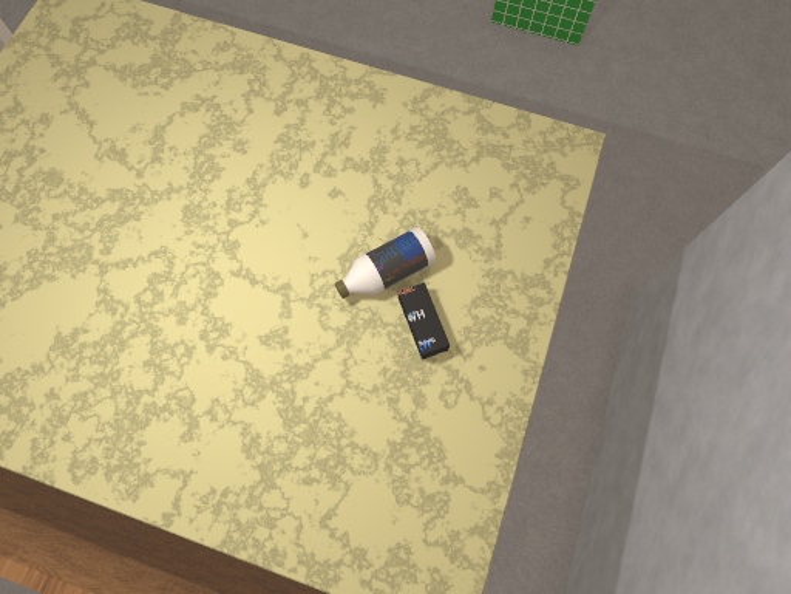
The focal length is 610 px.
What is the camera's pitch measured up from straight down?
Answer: ~20°
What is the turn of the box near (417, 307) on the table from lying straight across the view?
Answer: ~70°
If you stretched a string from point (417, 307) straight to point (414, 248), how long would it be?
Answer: ~9.7 cm
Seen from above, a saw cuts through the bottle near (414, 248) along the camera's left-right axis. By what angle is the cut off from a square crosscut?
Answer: ~59°
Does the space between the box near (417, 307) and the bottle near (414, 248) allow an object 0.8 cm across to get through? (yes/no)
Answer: yes
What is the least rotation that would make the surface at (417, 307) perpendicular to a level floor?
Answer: ~90°
